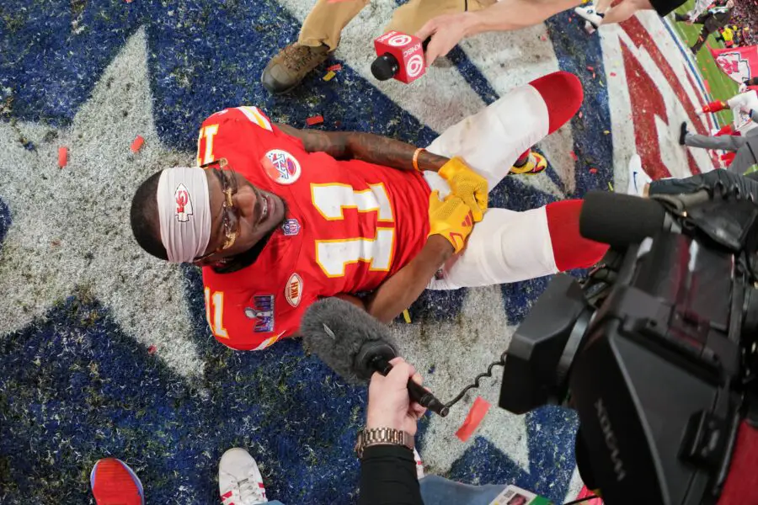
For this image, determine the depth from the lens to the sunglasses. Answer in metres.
approximately 1.13 metres

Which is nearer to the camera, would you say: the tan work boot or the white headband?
the white headband

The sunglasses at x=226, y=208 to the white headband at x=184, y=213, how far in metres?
approximately 0.08 metres

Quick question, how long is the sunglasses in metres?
approximately 0.15 metres

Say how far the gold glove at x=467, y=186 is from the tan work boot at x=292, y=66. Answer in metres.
approximately 0.51 metres

